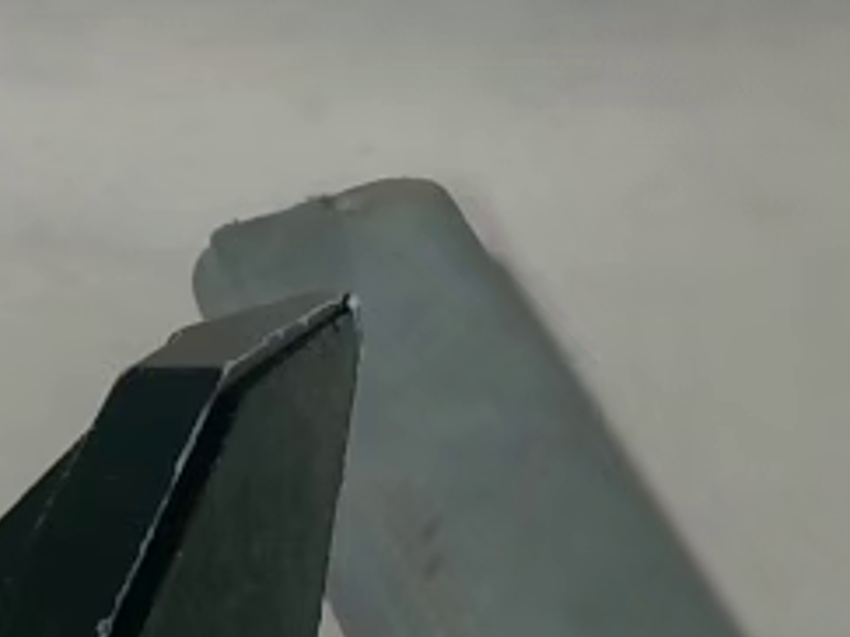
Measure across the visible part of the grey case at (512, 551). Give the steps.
Actual size ≈ 5.9 cm
Opposite edges: (347, 634), (641, 487)
Size in the image = √((641 - 347)² + (634 - 487)²) = 329 px
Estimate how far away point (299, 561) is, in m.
0.088
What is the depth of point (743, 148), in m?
0.353
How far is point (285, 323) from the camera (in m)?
0.093
